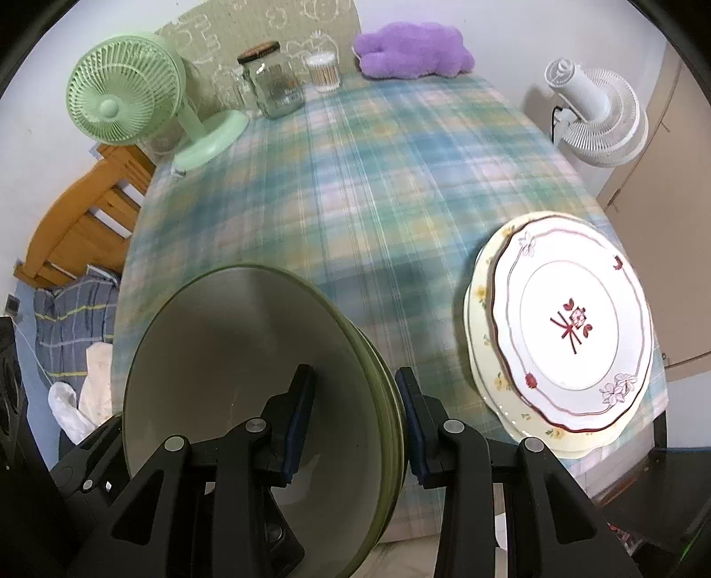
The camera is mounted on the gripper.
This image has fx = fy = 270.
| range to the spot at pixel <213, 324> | 11.6 centimetres |
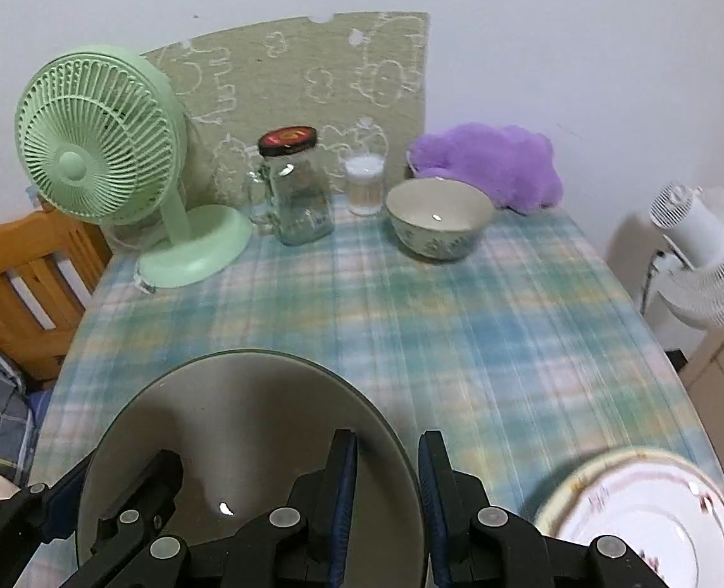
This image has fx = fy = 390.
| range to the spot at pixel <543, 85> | 49.2 centimetres |
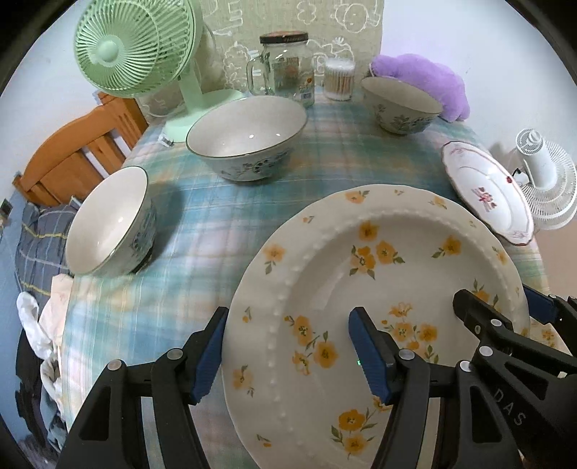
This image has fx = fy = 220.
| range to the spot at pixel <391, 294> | 12.8 centimetres |
